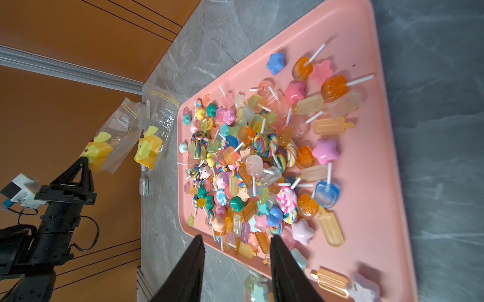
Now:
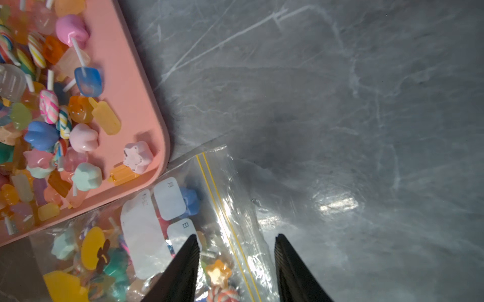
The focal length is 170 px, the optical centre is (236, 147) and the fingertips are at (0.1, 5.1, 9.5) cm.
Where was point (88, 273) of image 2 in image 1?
out of view
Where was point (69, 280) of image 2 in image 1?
out of view
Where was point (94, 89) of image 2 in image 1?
[327, 200]
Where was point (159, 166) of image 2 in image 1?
out of view
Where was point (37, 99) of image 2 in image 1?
[279, 189]
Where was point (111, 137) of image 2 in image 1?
[329, 246]
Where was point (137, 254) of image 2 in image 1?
out of view
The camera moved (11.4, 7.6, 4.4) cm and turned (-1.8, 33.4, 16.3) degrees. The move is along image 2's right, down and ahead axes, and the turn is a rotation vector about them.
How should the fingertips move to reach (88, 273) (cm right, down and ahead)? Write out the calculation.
Match in image 1: out of view, so can't triangulate
Depth ≈ 14.2 cm
Right of the camera ≈ -12.4 cm
Down from the camera ≈ 9.9 cm
From the fingertips = (right, down, depth) − fingertips = (-12.4, 9.9, 14.2) − (0.1, 5.1, 9.5) = (-12.5, 4.8, 4.7) cm
Would closing now pinch that exact spot? no
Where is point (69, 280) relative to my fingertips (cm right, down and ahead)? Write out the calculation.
Match in image 1: out of view, so can't triangulate
Depth ≈ 14.6 cm
Right of the camera ≈ -14.4 cm
Down from the camera ≈ 10.7 cm
From the fingertips = (right, down, depth) − fingertips = (-14.4, 10.7, 14.6) − (0.1, 5.1, 9.5) = (-14.5, 5.6, 5.1) cm
Would closing now pinch that exact spot? no
